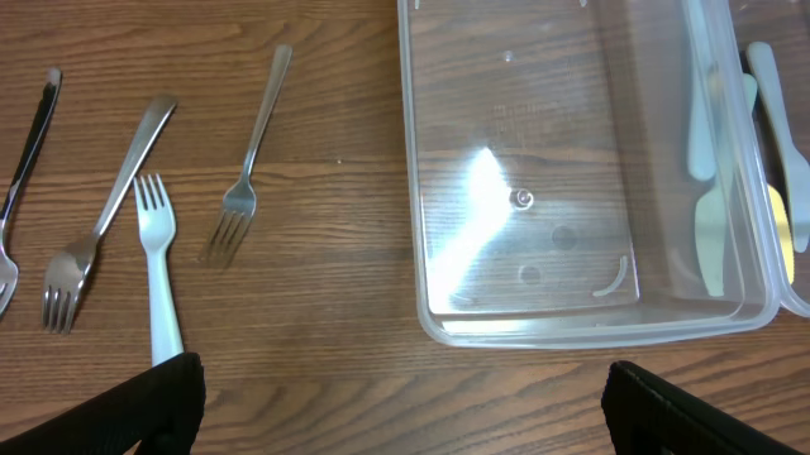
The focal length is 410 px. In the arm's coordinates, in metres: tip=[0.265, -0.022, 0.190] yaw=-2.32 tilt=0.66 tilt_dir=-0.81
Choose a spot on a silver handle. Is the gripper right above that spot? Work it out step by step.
Silver handle: at (161, 106)
Spot straight below the gripper: (391, 334)
Offset right in the image ~ -0.179 m
Offset up in the image ~ 0.167 m
Image right, in the arm's axes = (cos(yaw), sin(yaw)) = (cos(-2.32), sin(-2.32)) = (-0.681, -0.732)
Image up, in the arm's axes = (-sin(yaw), cos(yaw)) = (0.732, -0.681)
Move = offset right * image right + offset up * image up = -0.179 * (-0.681, -0.732) + 0.167 * (0.732, -0.681) = (0.244, 0.017) m
Target = tip + move = (0.265, -0.022) + (0.244, 0.017) = (0.509, -0.005) m
Length of the move = sqrt(0.244**2 + 0.017**2) = 0.245 m
Lined up (within 0.02 m)? 0.245 >= 0.02, so no
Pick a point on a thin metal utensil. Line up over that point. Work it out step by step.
Thin metal utensil: at (237, 210)
Spot straight below the gripper: (391, 334)
Offset right in the image ~ -0.114 m
Offset up in the image ~ 0.088 m
Image right, in the arm's axes = (cos(yaw), sin(yaw)) = (cos(-2.32), sin(-2.32)) = (-0.681, -0.732)
Image up, in the arm's axes = (-sin(yaw), cos(yaw)) = (0.732, -0.681)
Move = offset right * image right + offset up * image up = -0.114 * (-0.681, -0.732) + 0.088 * (0.732, -0.681) = (0.142, 0.024) m
Target = tip + move = (0.265, -0.022) + (0.142, 0.024) = (0.407, 0.002) m
Length of the move = sqrt(0.142**2 + 0.024**2) = 0.144 m
Lined up before the move (within 0.02 m)? 0.144 >= 0.02, so no
